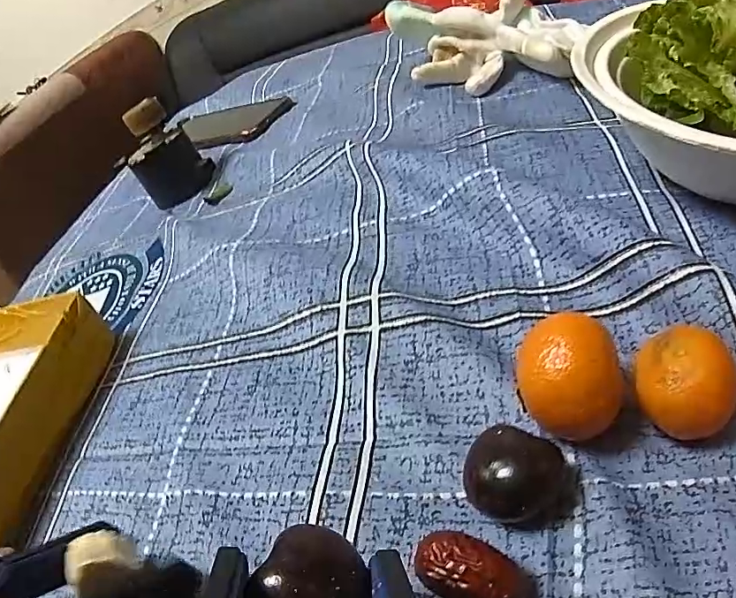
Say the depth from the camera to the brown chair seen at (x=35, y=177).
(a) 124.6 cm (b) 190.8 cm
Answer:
(a)
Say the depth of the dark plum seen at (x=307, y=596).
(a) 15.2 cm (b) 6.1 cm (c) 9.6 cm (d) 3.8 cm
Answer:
(c)
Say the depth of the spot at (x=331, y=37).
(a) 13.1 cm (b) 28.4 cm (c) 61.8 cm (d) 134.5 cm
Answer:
(d)
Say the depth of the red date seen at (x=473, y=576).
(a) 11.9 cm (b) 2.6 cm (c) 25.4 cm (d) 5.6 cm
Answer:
(a)
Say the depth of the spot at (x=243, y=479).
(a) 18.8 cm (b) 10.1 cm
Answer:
(a)
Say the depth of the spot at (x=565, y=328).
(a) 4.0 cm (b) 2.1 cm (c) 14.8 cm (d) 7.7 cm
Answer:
(c)
